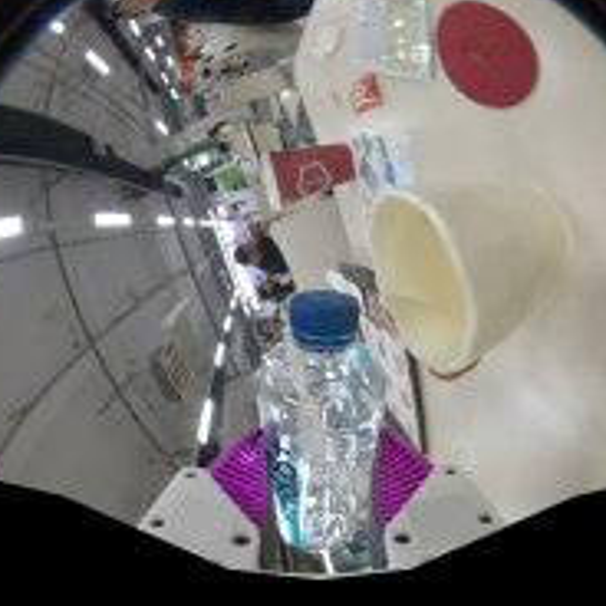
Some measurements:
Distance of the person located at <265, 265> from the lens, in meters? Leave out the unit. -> 2.794
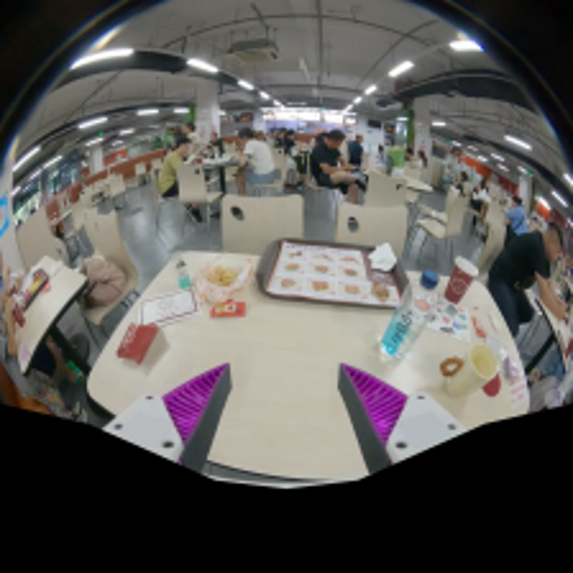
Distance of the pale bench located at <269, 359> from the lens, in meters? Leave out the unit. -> 0.430
